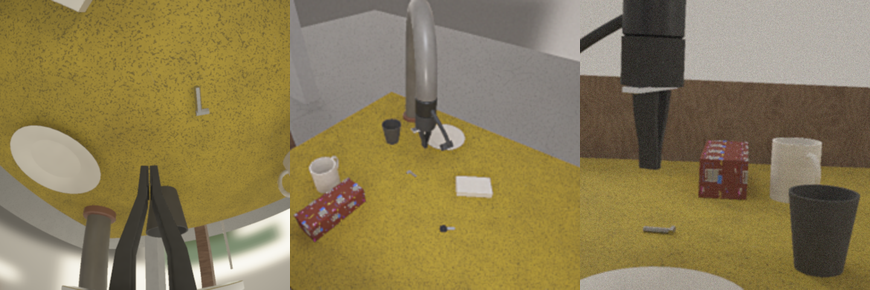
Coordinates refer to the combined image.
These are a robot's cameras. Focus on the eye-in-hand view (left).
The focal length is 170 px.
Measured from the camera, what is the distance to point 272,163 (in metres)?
0.28

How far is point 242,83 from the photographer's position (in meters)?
0.18

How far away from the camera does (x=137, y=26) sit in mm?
138

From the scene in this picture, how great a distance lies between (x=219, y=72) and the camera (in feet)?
0.56

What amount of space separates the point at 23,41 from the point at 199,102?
9.02 inches

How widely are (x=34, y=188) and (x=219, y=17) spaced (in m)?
0.49

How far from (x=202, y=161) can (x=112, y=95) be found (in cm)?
18.4

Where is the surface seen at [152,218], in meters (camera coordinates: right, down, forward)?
(0.013, 0.130, 0.276)

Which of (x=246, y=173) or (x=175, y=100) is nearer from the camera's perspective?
(x=175, y=100)

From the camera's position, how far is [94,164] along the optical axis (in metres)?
0.26

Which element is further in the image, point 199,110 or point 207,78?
point 199,110

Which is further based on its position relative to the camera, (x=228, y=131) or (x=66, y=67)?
(x=228, y=131)

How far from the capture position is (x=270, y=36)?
0.13 meters

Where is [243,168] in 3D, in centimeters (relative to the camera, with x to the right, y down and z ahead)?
(19.5, 4.7, 29.2)

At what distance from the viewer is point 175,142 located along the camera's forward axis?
0.806ft

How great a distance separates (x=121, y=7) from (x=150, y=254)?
2398mm

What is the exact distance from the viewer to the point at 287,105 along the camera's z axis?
19.0 cm
